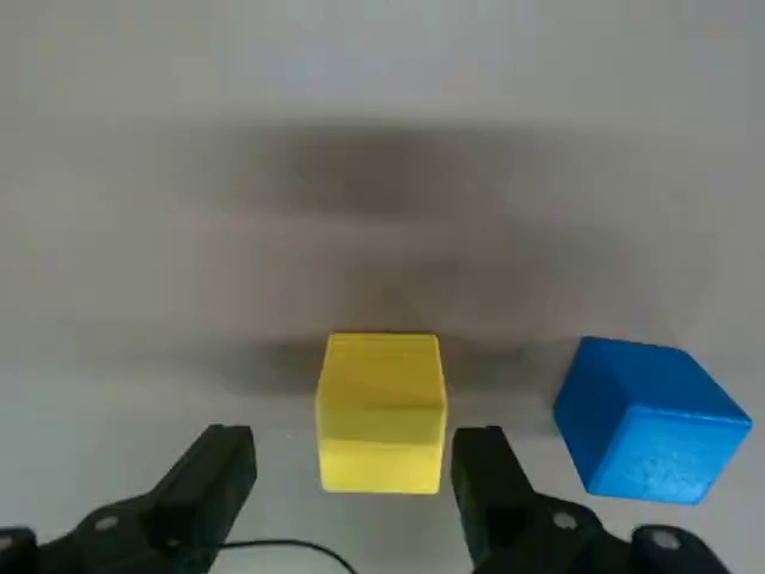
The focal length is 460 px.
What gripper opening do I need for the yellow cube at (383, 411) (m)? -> Somewhere near 0.047 meters.
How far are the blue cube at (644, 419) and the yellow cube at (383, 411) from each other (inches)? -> It's about 3.8 inches.
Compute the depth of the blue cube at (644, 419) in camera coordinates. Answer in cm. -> That's 16.9 centimeters.
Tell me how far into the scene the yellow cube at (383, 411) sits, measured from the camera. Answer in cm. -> Its depth is about 16.5 centimeters.
